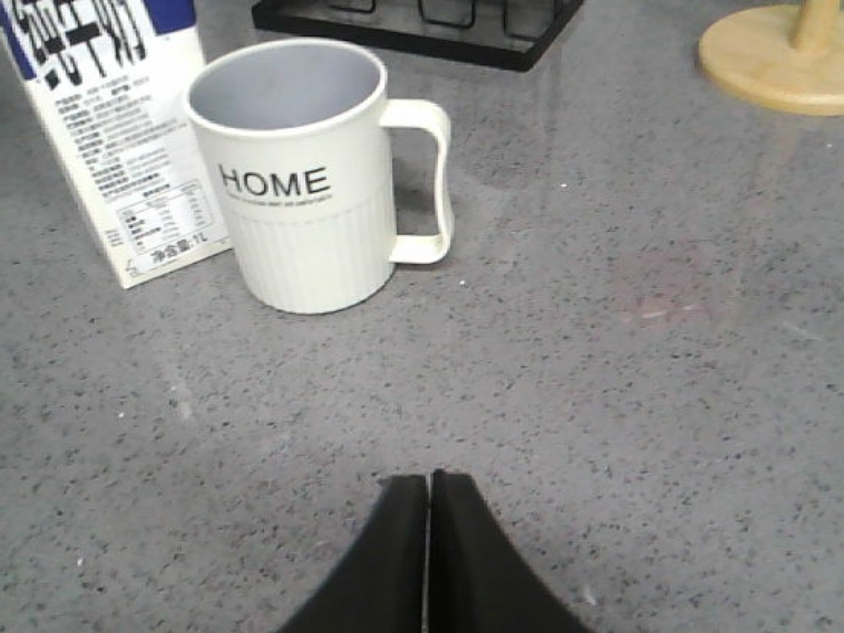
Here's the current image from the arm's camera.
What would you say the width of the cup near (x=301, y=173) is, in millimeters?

102 mm.

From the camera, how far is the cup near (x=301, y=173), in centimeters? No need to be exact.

30 cm.

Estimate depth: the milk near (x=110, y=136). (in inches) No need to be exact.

13 in.

